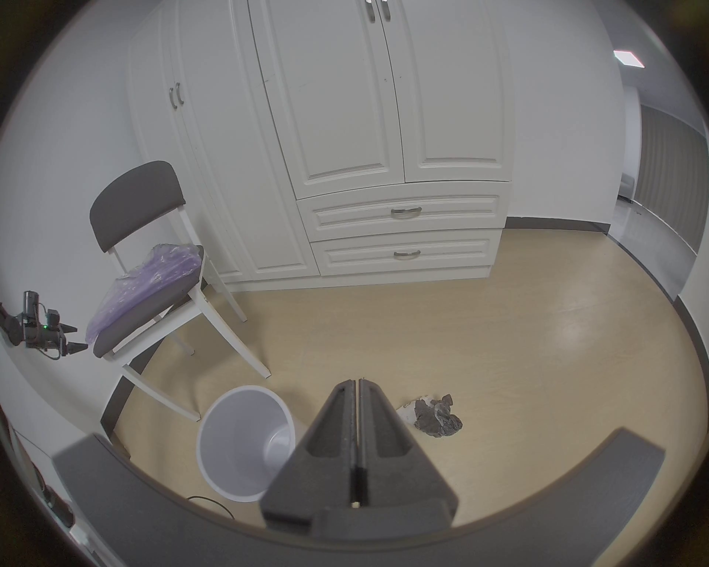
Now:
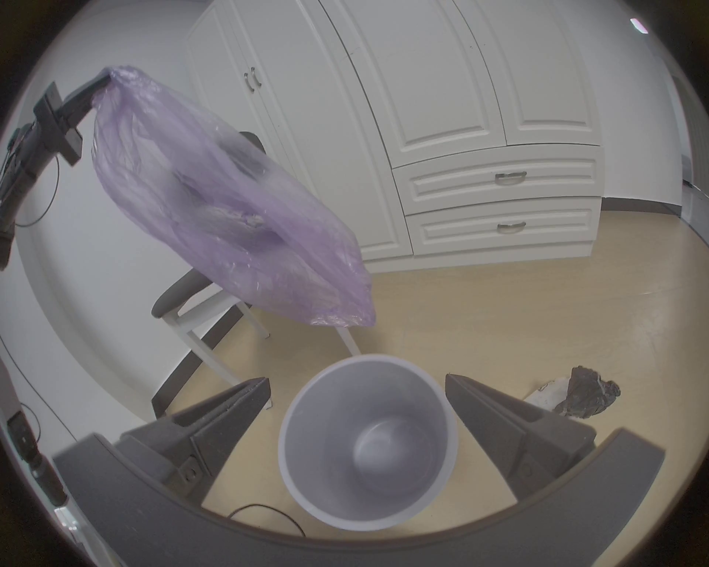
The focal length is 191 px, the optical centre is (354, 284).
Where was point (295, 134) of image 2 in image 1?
[210, 158]
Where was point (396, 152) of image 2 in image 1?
[300, 185]
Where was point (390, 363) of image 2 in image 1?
[263, 393]
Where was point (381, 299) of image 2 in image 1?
[290, 317]
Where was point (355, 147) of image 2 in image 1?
[263, 176]
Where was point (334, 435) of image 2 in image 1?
[240, 441]
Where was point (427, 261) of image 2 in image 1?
[334, 280]
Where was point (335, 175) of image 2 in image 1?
[246, 202]
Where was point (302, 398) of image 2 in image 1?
[208, 417]
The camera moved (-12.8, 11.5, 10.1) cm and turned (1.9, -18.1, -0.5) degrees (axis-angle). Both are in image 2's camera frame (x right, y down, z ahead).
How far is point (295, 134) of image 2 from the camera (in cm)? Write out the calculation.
Match in image 1: (210, 158)
Lens distortion: too large to triangulate
Estimated depth ~ 63.0 cm
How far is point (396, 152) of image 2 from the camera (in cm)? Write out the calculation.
Match in image 1: (300, 185)
Lens distortion: too large to triangulate
Estimated depth ~ 57.1 cm
